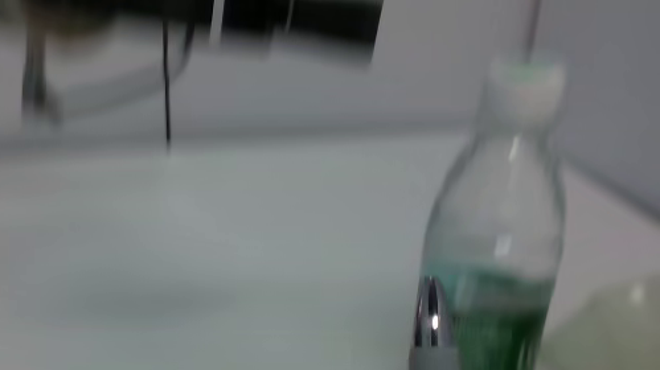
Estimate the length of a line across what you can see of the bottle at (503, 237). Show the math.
Physical span ≈ 5.7 cm
Edge pixels: (428, 231), (562, 242)
Span in pixels = √((562 - 428)² + (242 - 231)²) = 134 px
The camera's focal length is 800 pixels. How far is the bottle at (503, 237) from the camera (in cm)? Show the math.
Depth = focal length × physical span / span in pixels = 800 × 5.7 / 134 = 34.0 cm
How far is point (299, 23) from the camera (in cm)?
32.3
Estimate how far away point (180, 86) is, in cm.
76.8
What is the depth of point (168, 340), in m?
0.476
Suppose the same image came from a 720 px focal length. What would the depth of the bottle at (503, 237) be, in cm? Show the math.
Depth = focal length × physical span / span in pixels = 720 × 5.7 / 134 = 30.6 cm
